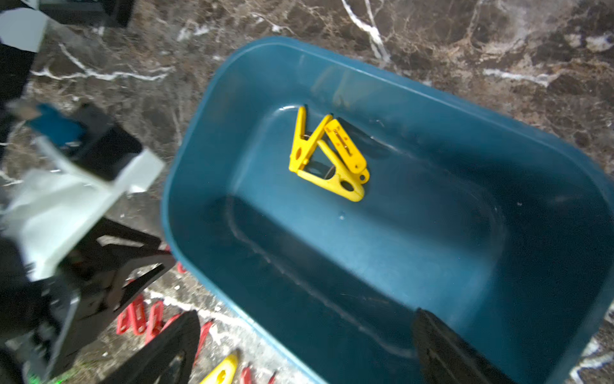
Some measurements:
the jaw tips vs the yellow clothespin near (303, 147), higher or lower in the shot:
lower
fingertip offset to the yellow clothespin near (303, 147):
1 millimeter to the left, then 40 millimeters up, then 125 millimeters forward
